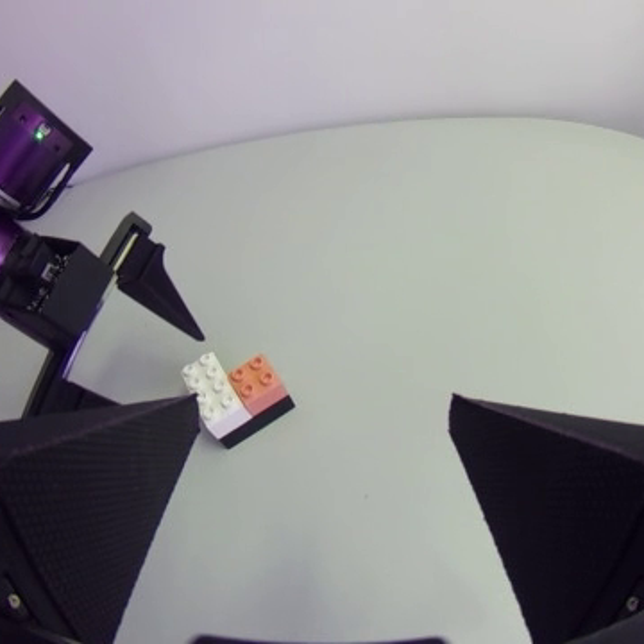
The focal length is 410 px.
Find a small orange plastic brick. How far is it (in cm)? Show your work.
Location: (260, 387)
Edges: (243, 363), (270, 405)
Size in pixels = √((270 − 243)² + (405 − 363)²) = 50 px
True size ≈ 3.6 cm
Distance from the camera = focal length × true size / size in pixels = 410 × 3.6 / 50 = 29.5 cm
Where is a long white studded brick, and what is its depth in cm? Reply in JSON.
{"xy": [224, 414], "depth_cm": 27.3}
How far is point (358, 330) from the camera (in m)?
0.35
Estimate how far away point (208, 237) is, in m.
0.51
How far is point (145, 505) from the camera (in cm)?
7.7
